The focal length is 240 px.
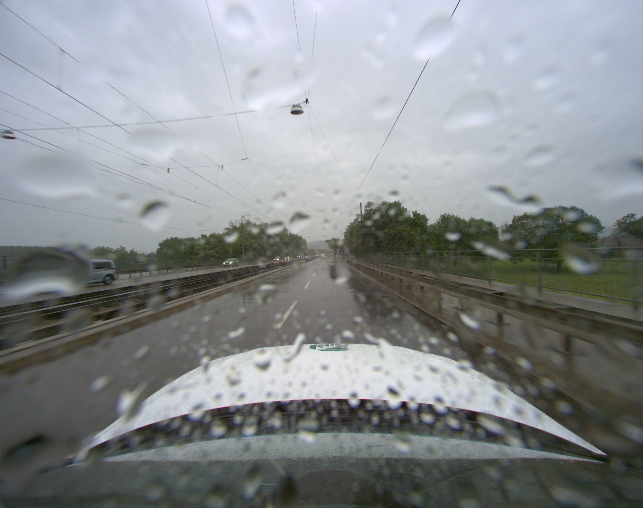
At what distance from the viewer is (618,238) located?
71062mm

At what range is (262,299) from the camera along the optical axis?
8.34m

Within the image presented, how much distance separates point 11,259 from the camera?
32.4m

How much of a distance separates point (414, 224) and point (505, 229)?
3687 centimetres

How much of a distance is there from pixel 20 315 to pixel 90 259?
1153 centimetres

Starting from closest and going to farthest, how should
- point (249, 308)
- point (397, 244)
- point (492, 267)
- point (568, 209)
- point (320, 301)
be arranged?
1. point (249, 308)
2. point (320, 301)
3. point (492, 267)
4. point (397, 244)
5. point (568, 209)

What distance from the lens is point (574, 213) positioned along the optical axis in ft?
169

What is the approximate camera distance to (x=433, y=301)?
273 inches

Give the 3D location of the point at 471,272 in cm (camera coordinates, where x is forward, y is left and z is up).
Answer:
(1133, -684, -94)

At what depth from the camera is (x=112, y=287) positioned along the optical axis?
473 inches

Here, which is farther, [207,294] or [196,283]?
[196,283]

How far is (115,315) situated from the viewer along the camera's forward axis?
6.16 metres

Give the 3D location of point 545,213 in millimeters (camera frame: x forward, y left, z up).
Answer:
(53412, -48727, 8479)

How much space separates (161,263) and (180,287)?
1025 inches

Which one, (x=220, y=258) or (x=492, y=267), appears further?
(x=220, y=258)

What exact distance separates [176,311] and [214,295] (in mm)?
2547

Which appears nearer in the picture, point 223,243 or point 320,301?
point 320,301

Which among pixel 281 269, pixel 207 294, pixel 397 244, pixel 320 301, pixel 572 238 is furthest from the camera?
pixel 572 238

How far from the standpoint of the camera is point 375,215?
133 feet

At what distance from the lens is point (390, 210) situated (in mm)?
45400

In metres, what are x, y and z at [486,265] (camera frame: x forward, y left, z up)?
(10.21, -6.82, -0.56)

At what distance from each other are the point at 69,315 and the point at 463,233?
221 ft

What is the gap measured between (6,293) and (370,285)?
20397mm
